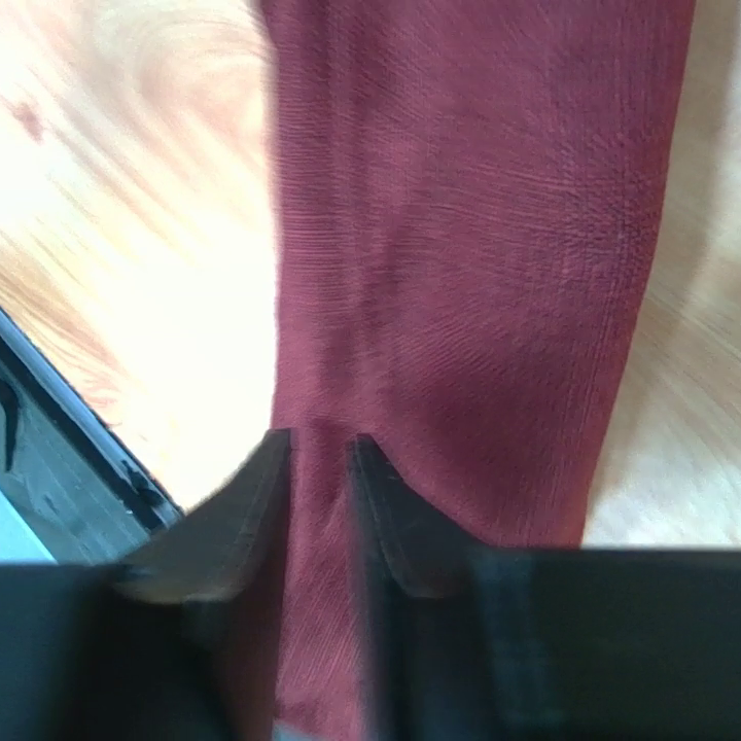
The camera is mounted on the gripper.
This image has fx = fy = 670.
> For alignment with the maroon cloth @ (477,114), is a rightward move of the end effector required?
yes
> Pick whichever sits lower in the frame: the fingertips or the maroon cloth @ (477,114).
the fingertips
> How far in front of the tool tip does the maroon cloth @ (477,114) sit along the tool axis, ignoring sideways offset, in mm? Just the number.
40
